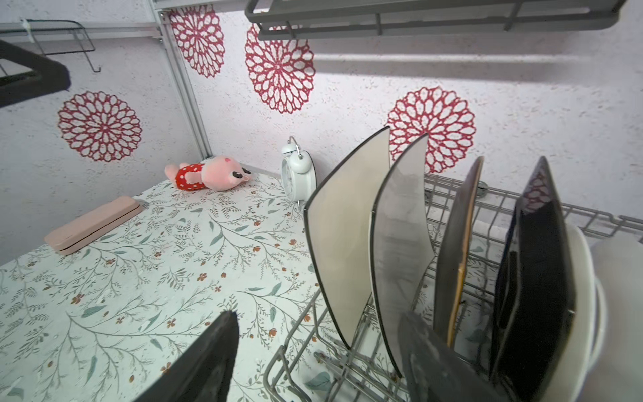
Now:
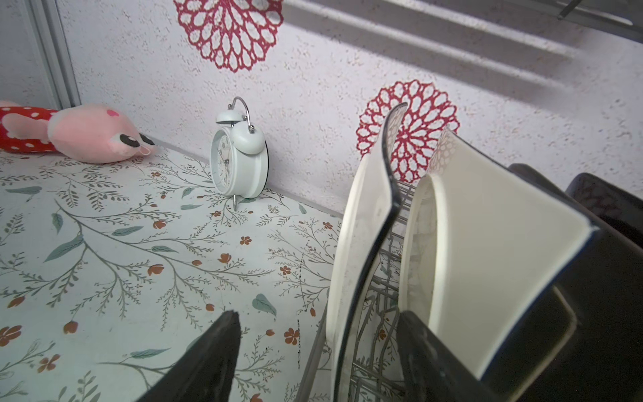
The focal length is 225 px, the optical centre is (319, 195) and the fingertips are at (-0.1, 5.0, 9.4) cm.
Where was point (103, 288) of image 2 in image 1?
[234, 258]
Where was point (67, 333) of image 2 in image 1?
[222, 277]
